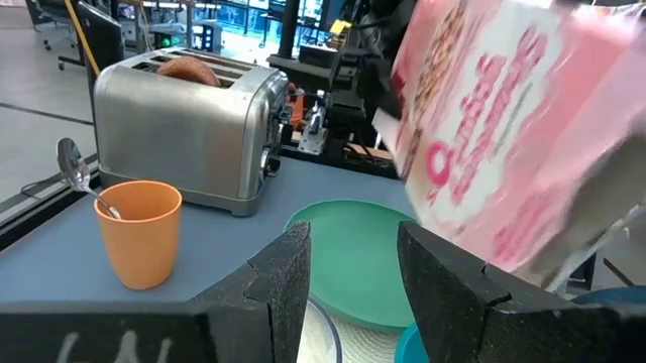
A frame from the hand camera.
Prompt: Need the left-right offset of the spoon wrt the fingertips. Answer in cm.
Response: 24.3 left

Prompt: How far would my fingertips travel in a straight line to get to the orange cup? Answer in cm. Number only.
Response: 28.4

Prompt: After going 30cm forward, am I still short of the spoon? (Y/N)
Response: N

